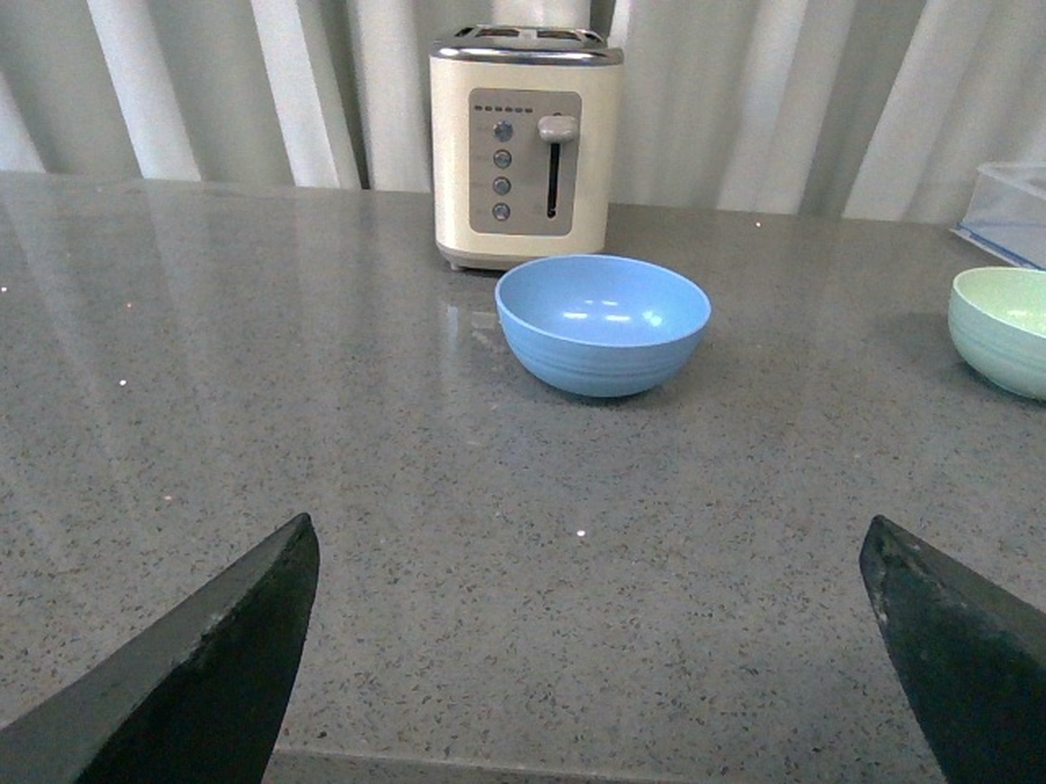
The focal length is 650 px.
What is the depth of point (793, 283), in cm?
59.7
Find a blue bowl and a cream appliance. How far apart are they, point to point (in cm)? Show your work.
Blue bowl: at (600, 325), depth ≈ 46.6 cm
Cream appliance: at (525, 97), depth ≈ 48.3 cm
Offset in the image plane ≈ 18.0 cm
Depth offset = 48.3 - 46.6 = 1.7 cm
Total distance = sqrt(offset in the image plane^2 + depth offset^2) = sqrt(18.0^2 + 1.7^2) = 18.1 cm
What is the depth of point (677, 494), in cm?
33.6
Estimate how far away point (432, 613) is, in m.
0.267
